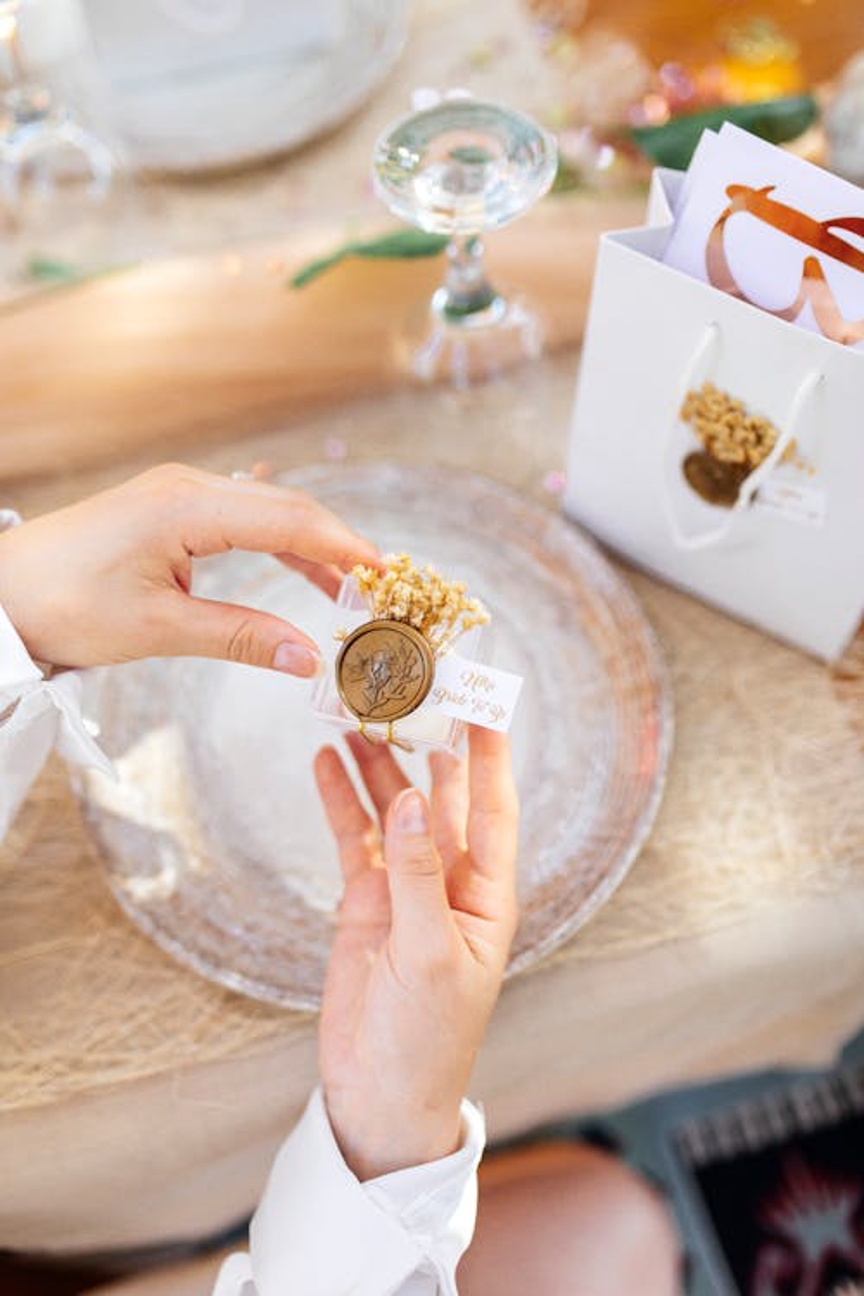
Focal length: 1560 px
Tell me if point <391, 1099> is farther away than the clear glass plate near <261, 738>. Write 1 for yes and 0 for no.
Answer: 0
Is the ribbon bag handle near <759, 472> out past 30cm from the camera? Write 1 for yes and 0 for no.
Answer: 1
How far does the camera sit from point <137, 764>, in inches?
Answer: 30.0
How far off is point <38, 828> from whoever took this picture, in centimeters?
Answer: 75.8
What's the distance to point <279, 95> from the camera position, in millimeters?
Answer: 914
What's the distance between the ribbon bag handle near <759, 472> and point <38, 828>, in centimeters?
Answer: 37.9
